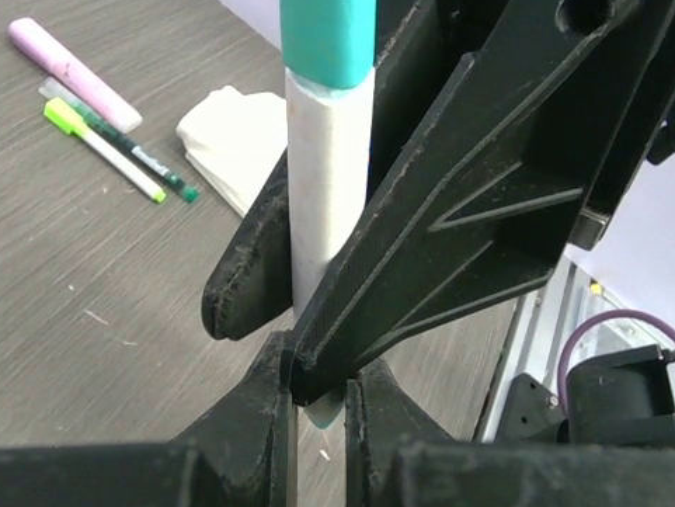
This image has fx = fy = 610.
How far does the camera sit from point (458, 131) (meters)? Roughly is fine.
Approx. 0.10 meters
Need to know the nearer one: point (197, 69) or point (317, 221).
Point (317, 221)
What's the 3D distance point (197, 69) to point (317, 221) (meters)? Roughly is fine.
Approx. 0.50 meters
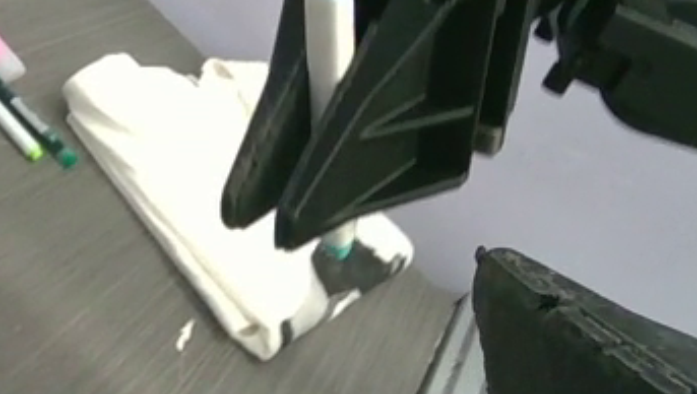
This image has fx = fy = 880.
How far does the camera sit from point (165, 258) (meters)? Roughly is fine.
Approx. 0.57 meters
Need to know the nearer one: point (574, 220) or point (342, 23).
Point (342, 23)
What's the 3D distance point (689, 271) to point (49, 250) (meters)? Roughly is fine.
Approx. 0.52 meters
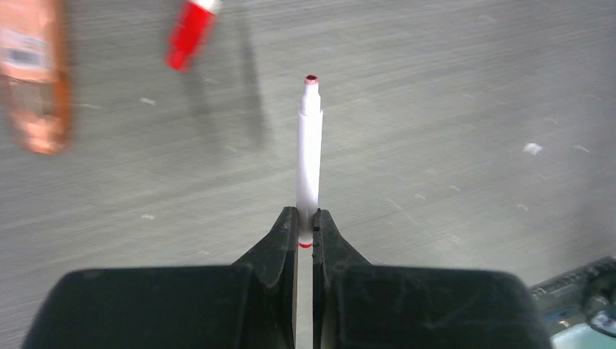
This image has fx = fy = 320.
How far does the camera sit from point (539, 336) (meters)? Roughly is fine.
Approx. 0.03 meters
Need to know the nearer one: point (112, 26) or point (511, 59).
Point (112, 26)
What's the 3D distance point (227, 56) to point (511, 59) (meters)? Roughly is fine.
Approx. 0.20 meters
